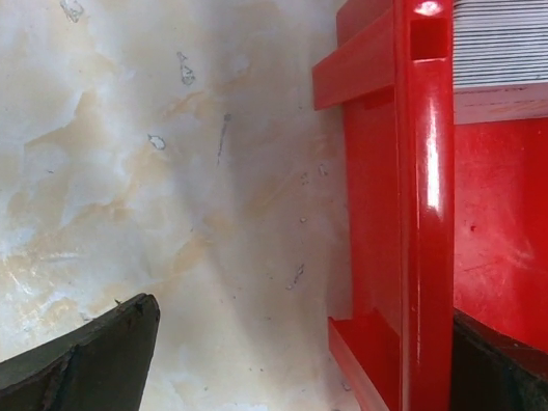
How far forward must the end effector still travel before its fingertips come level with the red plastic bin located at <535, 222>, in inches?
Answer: Around 1.7 in forward.
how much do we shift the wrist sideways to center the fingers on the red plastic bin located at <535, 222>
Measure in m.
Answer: Just about 0.101 m to the right.
